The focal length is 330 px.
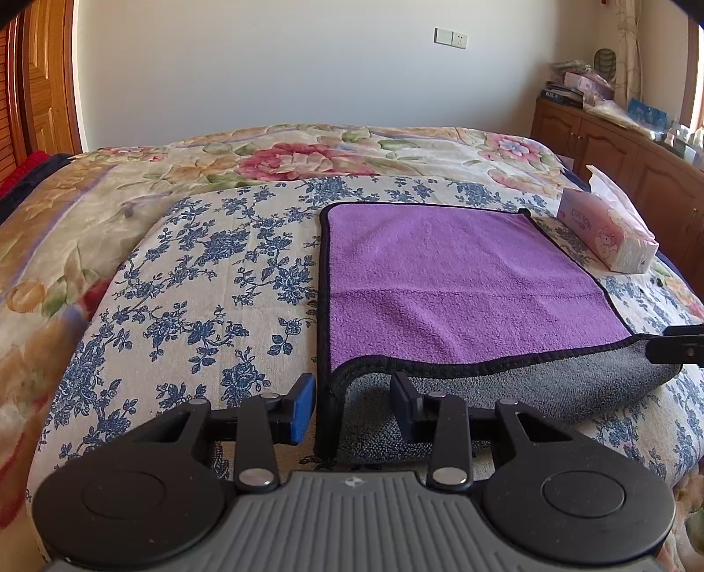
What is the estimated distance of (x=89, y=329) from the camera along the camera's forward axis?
0.20 m

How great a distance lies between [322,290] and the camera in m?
0.24

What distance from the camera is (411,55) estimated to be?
120.6 cm

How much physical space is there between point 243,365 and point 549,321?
23.0 cm

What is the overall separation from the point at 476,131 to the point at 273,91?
966mm

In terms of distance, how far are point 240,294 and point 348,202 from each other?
0.649 feet

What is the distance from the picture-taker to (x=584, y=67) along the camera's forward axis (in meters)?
1.01

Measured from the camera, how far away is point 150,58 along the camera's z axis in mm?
975

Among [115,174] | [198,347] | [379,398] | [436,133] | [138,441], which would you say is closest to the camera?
[138,441]

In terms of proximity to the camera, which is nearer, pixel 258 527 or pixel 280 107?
pixel 258 527

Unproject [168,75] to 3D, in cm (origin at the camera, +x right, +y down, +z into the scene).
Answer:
(-87.5, -107.3, 106.7)

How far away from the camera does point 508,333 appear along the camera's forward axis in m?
0.22

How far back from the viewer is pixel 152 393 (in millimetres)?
165

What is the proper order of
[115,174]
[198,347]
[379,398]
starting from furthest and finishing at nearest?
[115,174] → [198,347] → [379,398]

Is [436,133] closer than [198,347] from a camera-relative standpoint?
No

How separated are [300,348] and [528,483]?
0.17m

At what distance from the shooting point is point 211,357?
0.631 feet

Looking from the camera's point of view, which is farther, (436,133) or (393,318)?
(436,133)

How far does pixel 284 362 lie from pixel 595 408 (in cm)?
20.0

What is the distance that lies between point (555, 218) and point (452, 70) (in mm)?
1327

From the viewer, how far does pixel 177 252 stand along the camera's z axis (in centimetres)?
28.8

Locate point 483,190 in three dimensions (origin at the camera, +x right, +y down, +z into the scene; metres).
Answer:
(0.201, -0.178, 0.464)

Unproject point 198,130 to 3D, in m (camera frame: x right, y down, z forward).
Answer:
(-0.761, -0.844, 1.294)
